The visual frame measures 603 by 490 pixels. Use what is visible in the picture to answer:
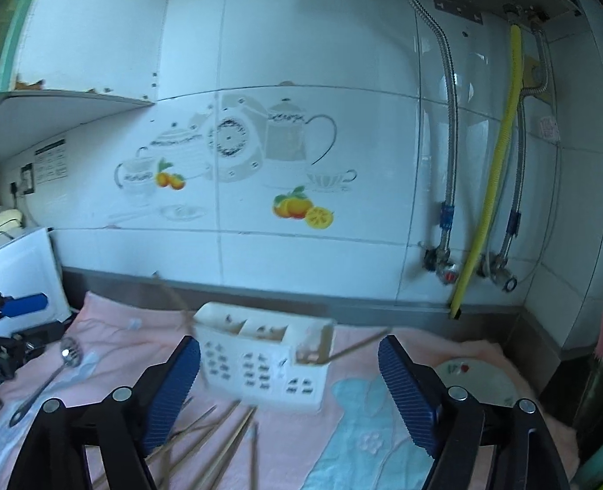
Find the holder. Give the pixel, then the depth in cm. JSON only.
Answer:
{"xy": [264, 359], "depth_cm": 33.0}

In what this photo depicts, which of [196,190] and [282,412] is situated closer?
[282,412]

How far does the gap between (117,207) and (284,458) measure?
55.4 centimetres

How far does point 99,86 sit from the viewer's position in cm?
25.4

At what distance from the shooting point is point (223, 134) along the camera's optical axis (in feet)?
1.363

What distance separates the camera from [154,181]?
45.0 cm

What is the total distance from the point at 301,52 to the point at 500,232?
45.1cm

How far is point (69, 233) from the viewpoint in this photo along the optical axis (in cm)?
50.9

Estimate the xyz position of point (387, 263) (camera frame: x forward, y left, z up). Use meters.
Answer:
(0.462, -0.150, -0.031)

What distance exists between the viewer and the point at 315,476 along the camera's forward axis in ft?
0.841

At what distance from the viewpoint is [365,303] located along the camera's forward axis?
476 millimetres

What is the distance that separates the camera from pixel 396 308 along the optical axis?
0.461m

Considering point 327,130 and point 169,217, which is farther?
point 169,217

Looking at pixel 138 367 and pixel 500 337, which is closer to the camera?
pixel 138 367

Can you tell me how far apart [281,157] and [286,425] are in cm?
41.4

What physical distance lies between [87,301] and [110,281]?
0.340 feet

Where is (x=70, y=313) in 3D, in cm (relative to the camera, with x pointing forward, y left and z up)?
(49.5, 59.2, -16.3)

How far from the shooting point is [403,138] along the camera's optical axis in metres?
0.392
